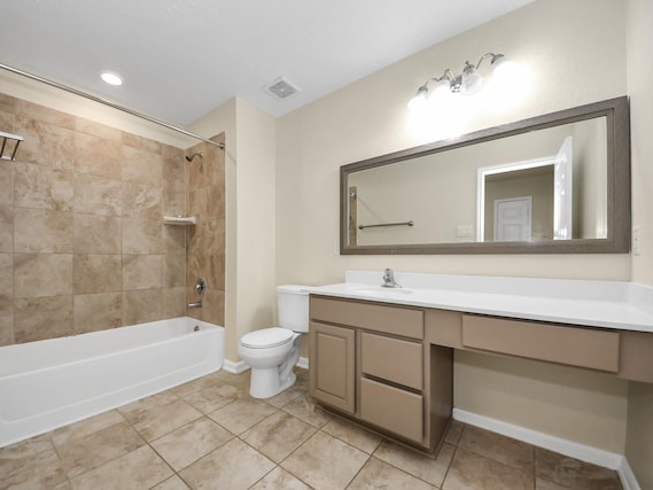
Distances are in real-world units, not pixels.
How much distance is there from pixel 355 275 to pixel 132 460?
1620 mm

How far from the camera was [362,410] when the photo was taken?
1.47 metres

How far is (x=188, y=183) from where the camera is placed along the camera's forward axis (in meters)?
2.73

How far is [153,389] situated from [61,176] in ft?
5.81

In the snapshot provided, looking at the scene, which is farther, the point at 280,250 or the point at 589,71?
the point at 280,250

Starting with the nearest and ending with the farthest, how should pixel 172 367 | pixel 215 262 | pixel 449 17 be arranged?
1. pixel 449 17
2. pixel 172 367
3. pixel 215 262

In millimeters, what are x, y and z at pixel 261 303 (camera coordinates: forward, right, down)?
(2461, -617, 542)

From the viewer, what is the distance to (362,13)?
1.51m

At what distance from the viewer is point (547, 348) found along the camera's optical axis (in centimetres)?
101

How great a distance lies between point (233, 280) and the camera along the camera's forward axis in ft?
7.46

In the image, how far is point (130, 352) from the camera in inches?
69.9

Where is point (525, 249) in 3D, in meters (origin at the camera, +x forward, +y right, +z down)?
(1.47, 1.04, 0.02)

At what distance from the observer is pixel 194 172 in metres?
2.64

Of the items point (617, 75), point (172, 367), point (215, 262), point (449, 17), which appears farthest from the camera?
point (215, 262)

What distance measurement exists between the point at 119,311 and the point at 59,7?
2109 mm

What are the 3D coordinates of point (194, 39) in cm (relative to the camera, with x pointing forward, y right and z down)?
(166, -84, -130)

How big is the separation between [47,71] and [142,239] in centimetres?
138

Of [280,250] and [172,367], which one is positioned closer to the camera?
[172,367]

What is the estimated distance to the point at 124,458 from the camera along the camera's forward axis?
1.26m

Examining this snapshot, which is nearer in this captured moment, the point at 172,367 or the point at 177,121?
the point at 172,367

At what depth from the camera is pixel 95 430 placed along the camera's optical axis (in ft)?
4.77

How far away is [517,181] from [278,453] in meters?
1.90

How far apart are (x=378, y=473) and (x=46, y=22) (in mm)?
2986
